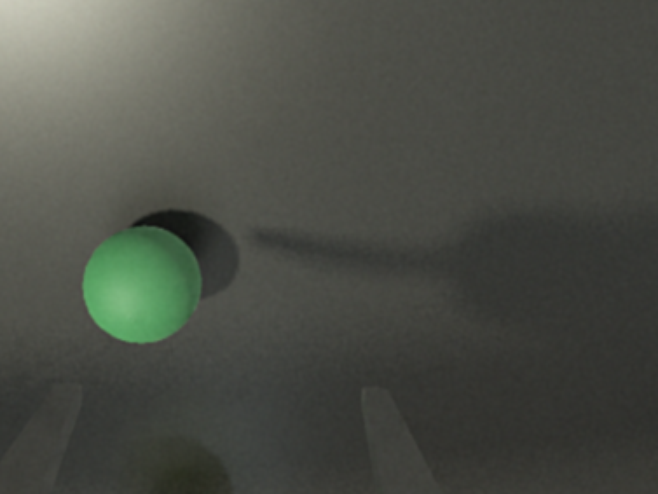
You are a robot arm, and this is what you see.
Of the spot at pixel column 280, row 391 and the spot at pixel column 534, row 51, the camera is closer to the spot at pixel column 534, row 51.
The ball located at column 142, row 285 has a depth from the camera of 199mm.
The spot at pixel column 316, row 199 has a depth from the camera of 231mm.
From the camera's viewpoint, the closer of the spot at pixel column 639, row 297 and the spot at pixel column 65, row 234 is the spot at pixel column 65, row 234.
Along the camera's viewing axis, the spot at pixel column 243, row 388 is 279mm out.
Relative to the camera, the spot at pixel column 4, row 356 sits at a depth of 260mm.
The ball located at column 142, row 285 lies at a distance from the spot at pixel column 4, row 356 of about 108mm.
